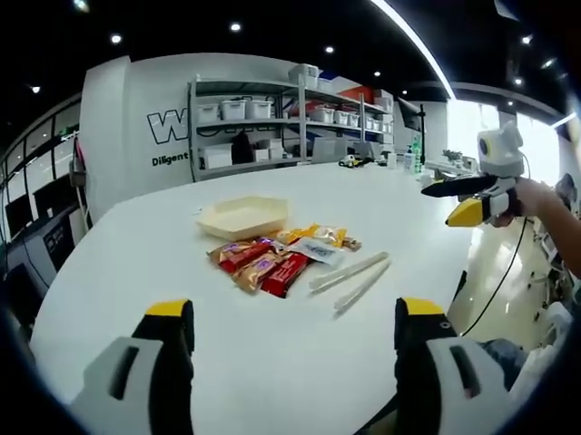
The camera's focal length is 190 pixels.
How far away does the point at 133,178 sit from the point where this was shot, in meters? ~1.839 meters
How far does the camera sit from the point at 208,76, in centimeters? ~200.8 centimeters
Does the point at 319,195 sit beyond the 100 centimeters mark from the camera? no
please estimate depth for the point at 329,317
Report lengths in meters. ~0.186 meters
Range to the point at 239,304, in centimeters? ~20.6 centimeters
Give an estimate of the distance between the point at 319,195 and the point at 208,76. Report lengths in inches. ~108.1 inches
